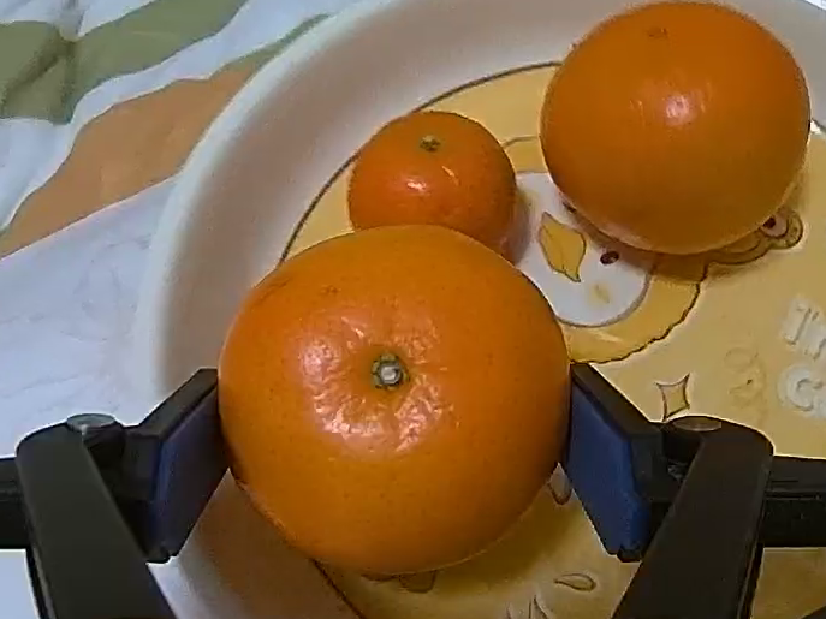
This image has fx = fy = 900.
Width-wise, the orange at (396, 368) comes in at 5.3 centimeters.
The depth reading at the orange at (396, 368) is 12.5 centimeters.
